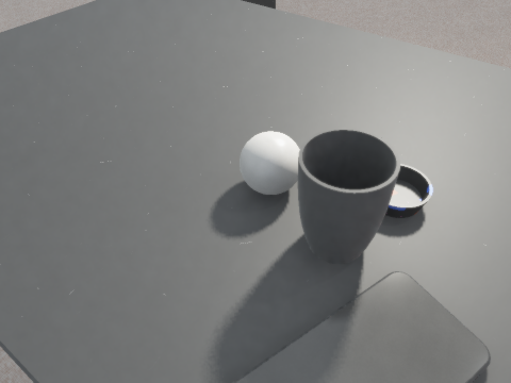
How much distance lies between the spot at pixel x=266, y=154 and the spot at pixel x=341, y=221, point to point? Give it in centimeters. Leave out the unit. 9
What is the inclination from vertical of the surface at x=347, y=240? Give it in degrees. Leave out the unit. 6
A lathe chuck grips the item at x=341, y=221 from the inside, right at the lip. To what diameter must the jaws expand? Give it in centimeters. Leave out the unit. 6
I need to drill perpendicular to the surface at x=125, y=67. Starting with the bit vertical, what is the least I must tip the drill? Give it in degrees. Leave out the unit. 0
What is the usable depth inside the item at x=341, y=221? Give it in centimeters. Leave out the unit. 8
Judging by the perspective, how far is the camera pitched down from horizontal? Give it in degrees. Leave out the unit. 45
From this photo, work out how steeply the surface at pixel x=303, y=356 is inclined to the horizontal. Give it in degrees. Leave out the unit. 0
